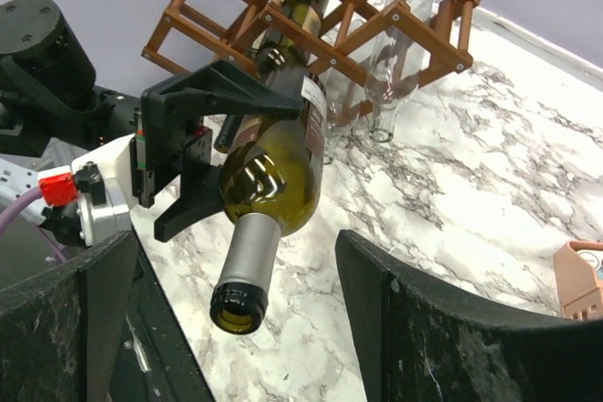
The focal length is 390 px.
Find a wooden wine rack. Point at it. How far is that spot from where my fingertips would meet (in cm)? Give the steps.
Where the fingertips would meet: at (237, 237), depth ≈ 14.9 cm
Wooden wine rack: at (231, 47), depth ≈ 57.7 cm
Forward = object depth - fingertip depth = 57.7 - 14.9 = 42.8 cm
Right of the fingertips ≈ -2.4 cm
Down from the fingertips ≈ -22.6 cm
Distance = √(forward² + right² + down²) = √(42.8² + (-2.4)² + (-22.6)²) = 48.5 cm
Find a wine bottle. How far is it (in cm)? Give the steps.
Location: (274, 160)
Opposite edges: (222, 195), (316, 205)
Span in the image = √((316 - 222)² + (205 - 195)²) = 95 px
Real span ≈ 6.4 cm
Distance = focal length × real span / span in the image = 390 × 6.4 / 95 = 26.3 cm
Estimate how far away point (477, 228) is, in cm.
52.1
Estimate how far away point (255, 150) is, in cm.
26.9
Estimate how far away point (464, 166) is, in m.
0.569
